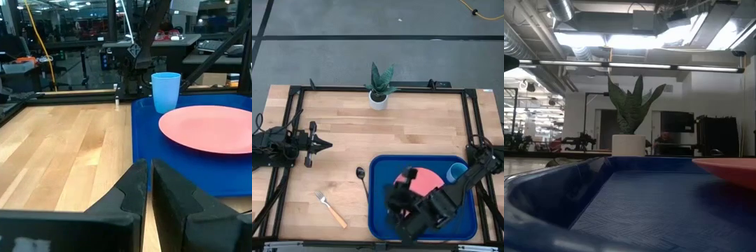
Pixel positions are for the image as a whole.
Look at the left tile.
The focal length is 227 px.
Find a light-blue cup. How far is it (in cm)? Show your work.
Pixel: (165, 91)
Edges: (152, 93), (178, 93)
Size in pixels = 178 - 152 = 26 px
Physical size ~ 7.4 cm
Distance = focal length * physical size / size in pixels = 227 * 7.4 / 26 = 64.6 cm
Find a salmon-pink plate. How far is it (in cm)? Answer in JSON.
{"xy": [219, 129], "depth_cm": 54.2}
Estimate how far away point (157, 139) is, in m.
0.52
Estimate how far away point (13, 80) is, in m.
1.92
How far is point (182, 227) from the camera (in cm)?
6.2
